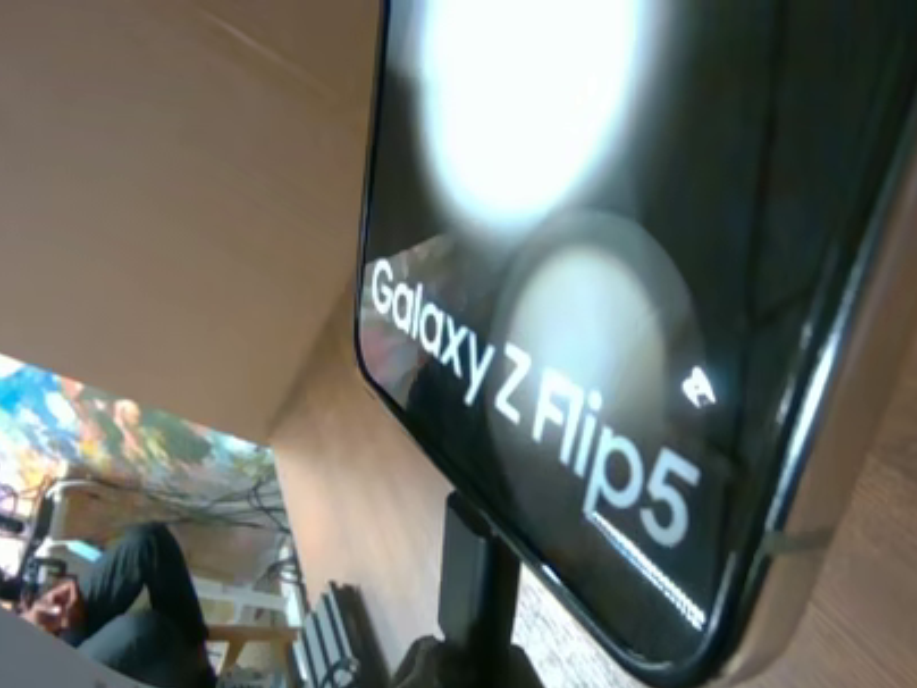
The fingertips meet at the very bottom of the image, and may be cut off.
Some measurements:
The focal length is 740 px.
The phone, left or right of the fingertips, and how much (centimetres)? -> Estimate: 1.2 centimetres to the right.
